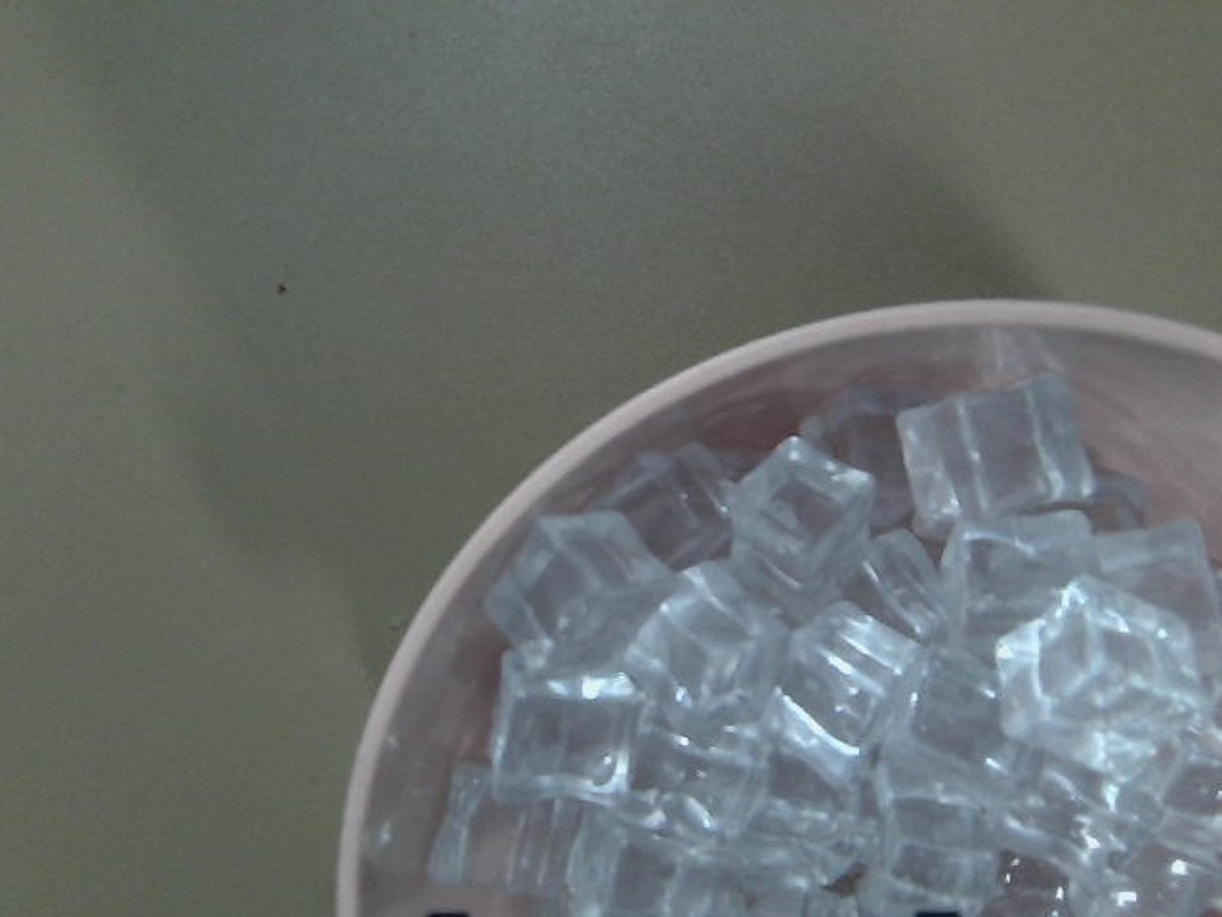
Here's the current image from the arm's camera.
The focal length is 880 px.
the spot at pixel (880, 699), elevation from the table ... 6.7 cm.
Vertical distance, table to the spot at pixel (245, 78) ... 0.0 cm.
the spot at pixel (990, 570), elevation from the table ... 6.7 cm.
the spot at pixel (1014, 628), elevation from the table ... 6.7 cm.
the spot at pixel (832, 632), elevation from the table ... 6.7 cm.
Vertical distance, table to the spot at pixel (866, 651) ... 6.6 cm.
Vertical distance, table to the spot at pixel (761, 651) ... 6.8 cm.
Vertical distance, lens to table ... 23.2 cm.
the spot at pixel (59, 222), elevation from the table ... 0.0 cm.
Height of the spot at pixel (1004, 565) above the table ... 6.8 cm.
